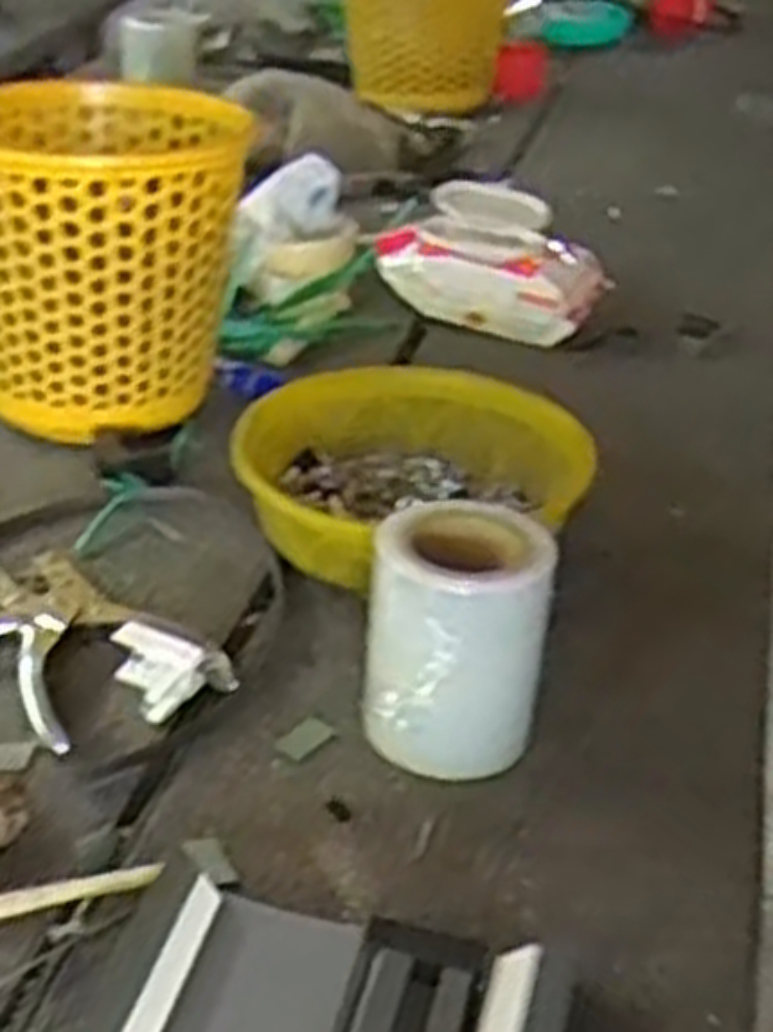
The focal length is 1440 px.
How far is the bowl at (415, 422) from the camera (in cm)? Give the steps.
Edge pixels: (261, 532), (586, 427)
Actual size ≈ 19.3 cm
Size in the image = √((586 − 261)² + (532 − 427)²) = 342 px
Distance from the camera = focal length × actual size ÷ size in the image = 1440 × 19.3 ÷ 342 = 81.3 cm
